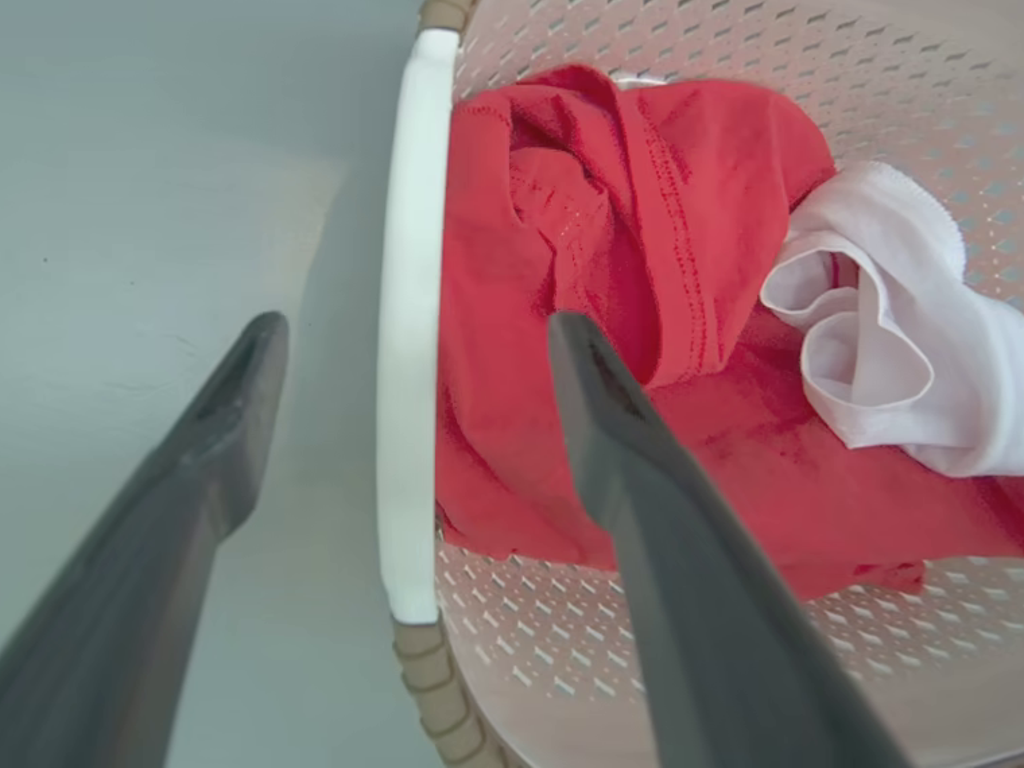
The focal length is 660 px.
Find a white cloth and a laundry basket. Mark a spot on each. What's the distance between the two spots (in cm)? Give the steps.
White cloth: at (931, 379), depth ≈ 20.9 cm
Laundry basket: at (990, 58), depth ≈ 21.3 cm
Difference across the image ≈ 11.1 cm
Depth difference = 21.3 - 20.9 = 0.4 cm
Total distance = √(difference across the image² + depth difference²) = √(11.1² + 0.4²) = 11.1 cm
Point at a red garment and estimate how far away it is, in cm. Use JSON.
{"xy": [625, 190], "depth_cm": 20.1}
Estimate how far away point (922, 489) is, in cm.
21.5
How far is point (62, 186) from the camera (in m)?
0.245
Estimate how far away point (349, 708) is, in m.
0.252
